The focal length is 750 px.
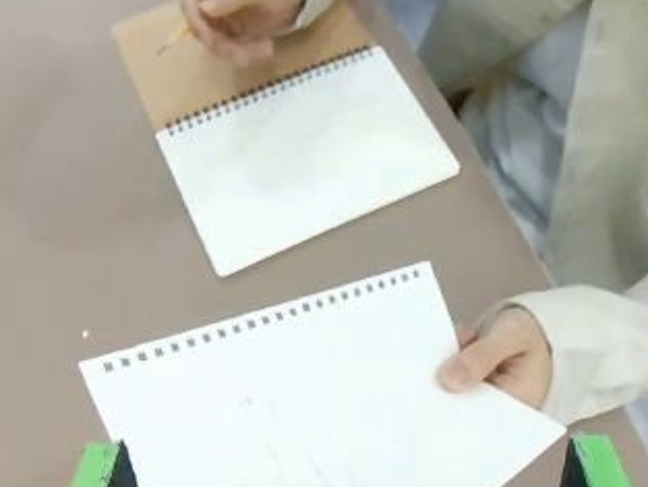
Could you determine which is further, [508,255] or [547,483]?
[508,255]

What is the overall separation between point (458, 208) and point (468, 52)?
0.837 feet

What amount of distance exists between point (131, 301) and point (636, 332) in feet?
1.19

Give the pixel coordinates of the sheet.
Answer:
(313, 459)

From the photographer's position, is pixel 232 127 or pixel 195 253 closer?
pixel 195 253

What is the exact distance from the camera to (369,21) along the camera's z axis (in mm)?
663

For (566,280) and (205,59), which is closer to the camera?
(205,59)

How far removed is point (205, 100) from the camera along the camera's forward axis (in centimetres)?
62.8

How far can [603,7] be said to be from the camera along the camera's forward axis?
50.5 centimetres

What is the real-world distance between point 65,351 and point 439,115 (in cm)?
35.4

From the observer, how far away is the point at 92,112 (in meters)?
0.63

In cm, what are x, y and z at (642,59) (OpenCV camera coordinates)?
(23.0, -13.8, 50.6)

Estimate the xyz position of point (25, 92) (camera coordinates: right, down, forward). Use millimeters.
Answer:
(-272, -137, 640)

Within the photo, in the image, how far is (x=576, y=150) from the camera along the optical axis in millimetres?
600

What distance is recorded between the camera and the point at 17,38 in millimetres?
668

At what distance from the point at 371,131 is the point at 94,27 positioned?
286mm

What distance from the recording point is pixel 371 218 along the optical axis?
58.0 centimetres

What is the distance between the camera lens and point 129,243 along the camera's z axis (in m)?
0.57
